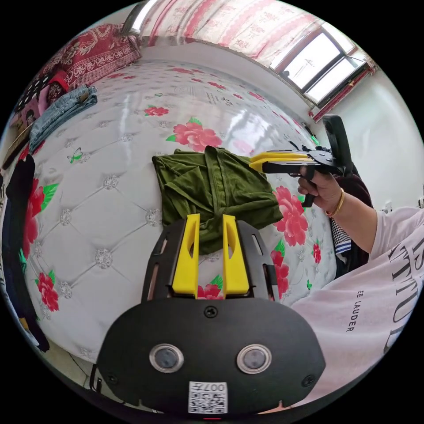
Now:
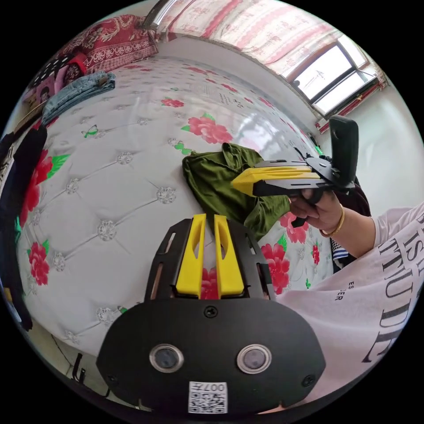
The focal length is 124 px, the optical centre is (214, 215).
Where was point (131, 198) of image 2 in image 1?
[121, 225]
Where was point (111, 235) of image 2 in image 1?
[108, 263]
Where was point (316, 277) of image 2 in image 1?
[317, 276]
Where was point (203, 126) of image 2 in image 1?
[190, 132]
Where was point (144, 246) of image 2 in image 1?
[139, 270]
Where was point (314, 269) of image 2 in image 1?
[315, 269]
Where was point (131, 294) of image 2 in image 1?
hidden
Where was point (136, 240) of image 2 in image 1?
[132, 265]
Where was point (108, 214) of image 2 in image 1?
[103, 243]
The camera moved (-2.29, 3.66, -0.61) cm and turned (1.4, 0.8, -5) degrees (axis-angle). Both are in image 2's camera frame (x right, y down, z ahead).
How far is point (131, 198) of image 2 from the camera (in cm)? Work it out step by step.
In image 1: (121, 225)
Lens distortion: too large to triangulate
Depth: about 19.0 cm
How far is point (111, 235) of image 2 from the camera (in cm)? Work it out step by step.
In image 1: (108, 263)
Lens distortion: too large to triangulate
Depth: about 15.9 cm
